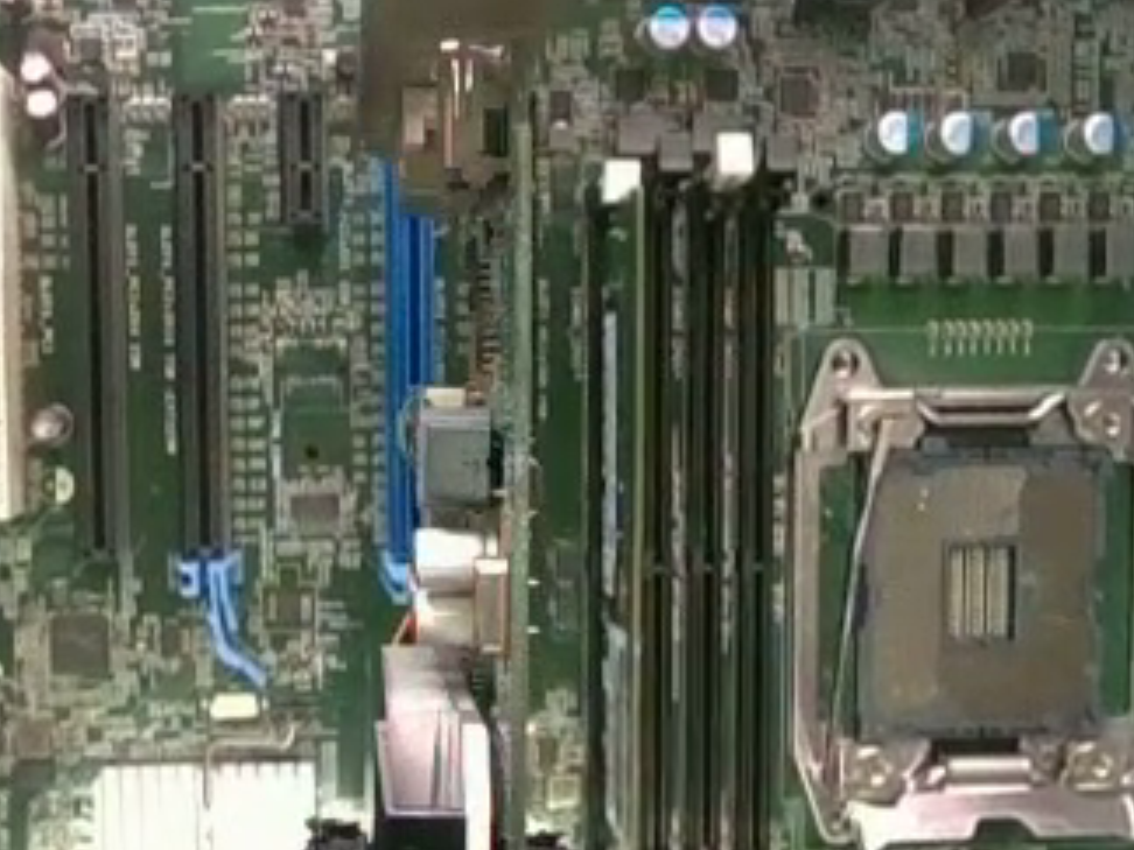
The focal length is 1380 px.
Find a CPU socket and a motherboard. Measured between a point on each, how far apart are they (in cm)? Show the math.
CPU socket: at (988, 673), depth ≈ 28.0 cm
Motherboard: at (957, 253), depth ≈ 27.0 cm
Gap in the image plane ≈ 8.5 cm
Depth gap = 28.0 - 27.0 = 1.0 cm
Distance = √(gap in the image plane² + depth gap²) = √(8.5² + 1.0²) = 8.6 cm
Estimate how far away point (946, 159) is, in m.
0.271
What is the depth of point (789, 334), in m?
0.277
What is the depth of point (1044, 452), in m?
0.278
